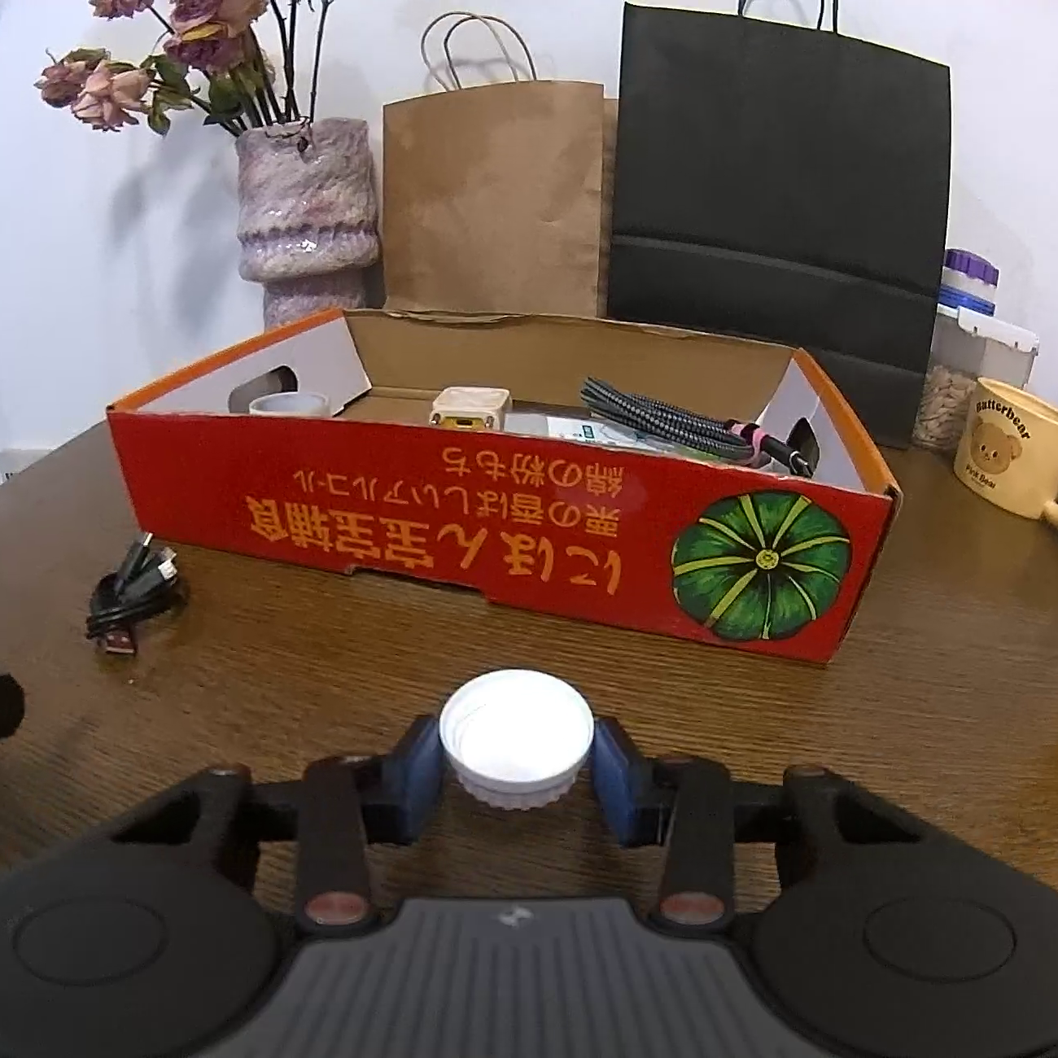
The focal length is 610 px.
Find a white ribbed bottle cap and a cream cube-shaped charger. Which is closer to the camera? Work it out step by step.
White ribbed bottle cap: at (516, 742), depth ≈ 14.3 cm
Cream cube-shaped charger: at (468, 409), depth ≈ 31.9 cm
Depths: 14.3 < 31.9
Answer: white ribbed bottle cap
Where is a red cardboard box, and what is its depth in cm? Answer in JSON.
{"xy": [484, 536], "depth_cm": 21.1}
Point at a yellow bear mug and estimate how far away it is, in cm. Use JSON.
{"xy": [1019, 456], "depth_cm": 30.6}
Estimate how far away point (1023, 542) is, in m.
0.293
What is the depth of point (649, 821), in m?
0.096
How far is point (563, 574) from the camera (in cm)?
21.2
